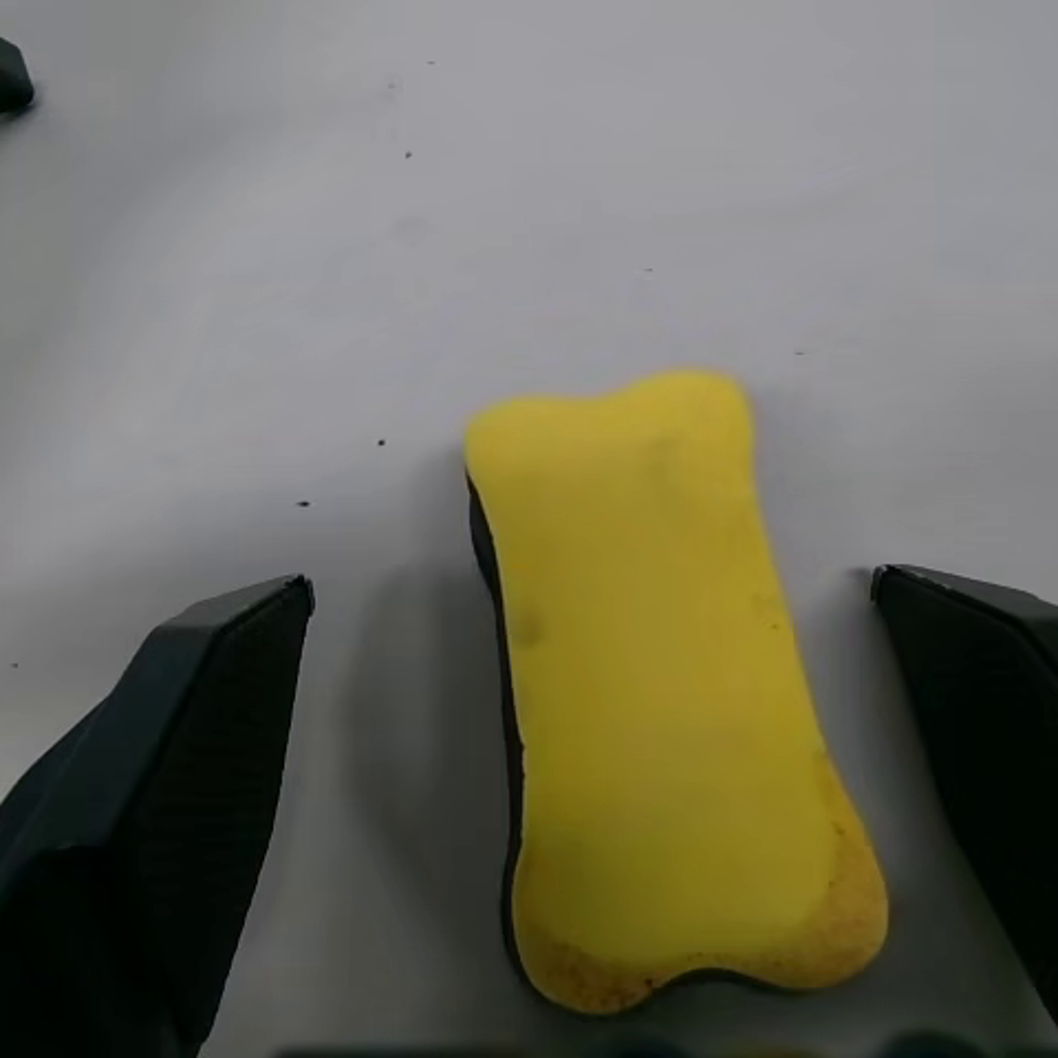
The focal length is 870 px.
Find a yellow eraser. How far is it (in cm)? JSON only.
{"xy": [691, 838], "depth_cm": 7.9}
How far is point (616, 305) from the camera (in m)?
0.13
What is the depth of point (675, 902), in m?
0.08
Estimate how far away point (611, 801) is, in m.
0.08
